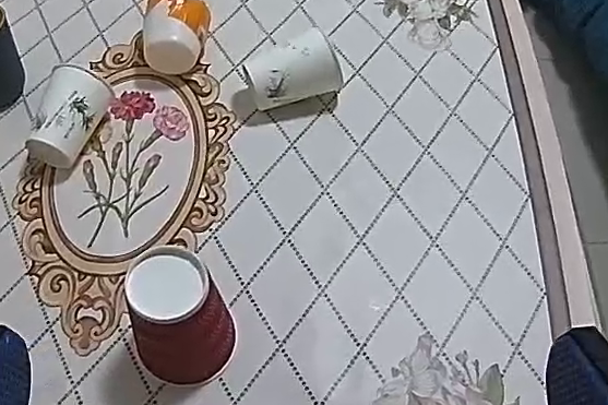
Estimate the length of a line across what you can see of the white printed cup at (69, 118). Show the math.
Actual span ≈ 10.2 cm
Endpoints: (50, 166), (88, 71)
Span in pixels = √((88 - 50)² + (166 - 71)²) = 102 px
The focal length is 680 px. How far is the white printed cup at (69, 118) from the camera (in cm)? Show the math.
Depth = focal length × actual span / span in pixels = 680 × 10.2 / 102 = 68.0 cm
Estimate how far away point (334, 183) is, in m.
0.65
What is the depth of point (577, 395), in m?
0.10
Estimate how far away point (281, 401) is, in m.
0.52
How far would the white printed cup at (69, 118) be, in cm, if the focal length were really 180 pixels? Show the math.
Depth = focal length × actual span / span in pixels = 180 × 10.2 / 102 = 18.0 cm
